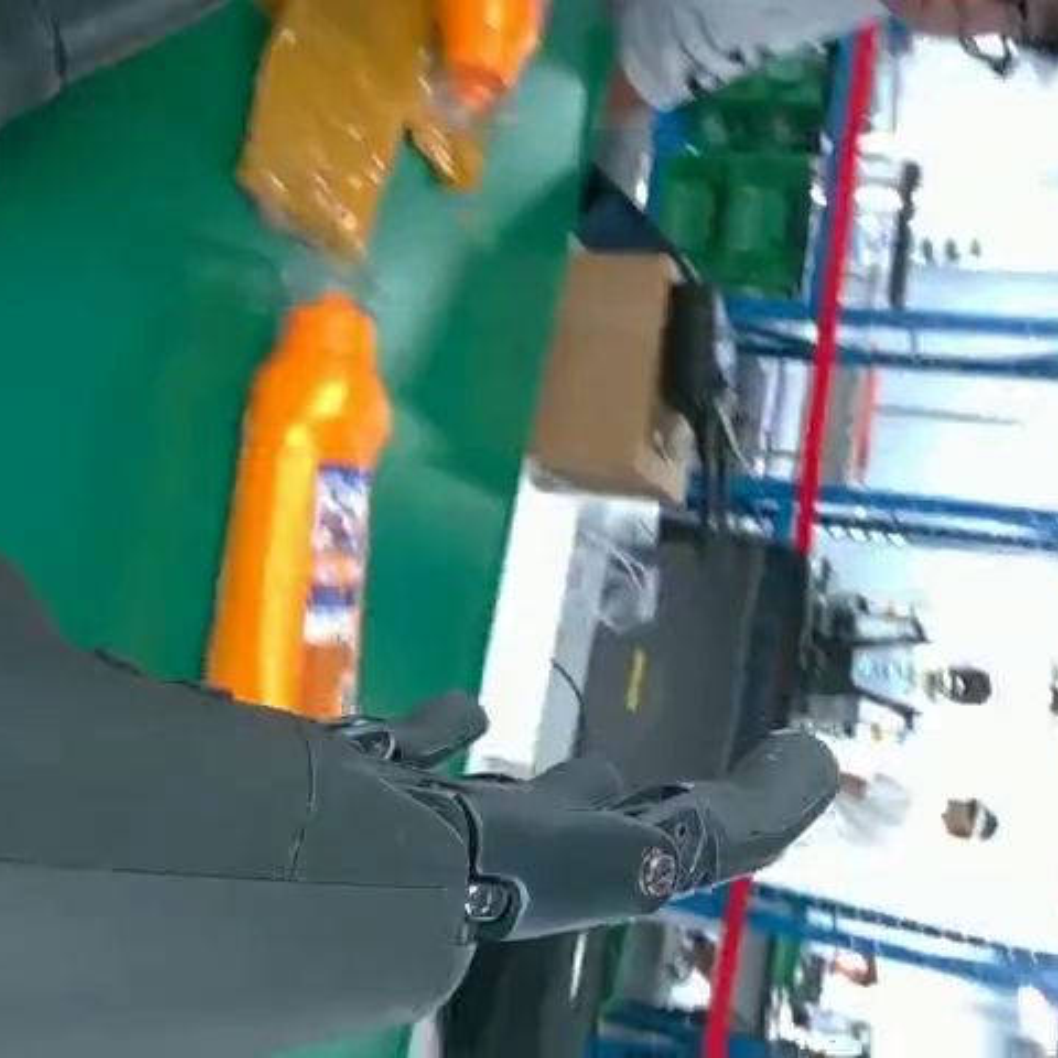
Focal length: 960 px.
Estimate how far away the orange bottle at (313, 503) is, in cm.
49.8
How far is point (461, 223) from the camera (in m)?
0.746
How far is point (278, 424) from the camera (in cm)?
49.9
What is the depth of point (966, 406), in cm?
510.4
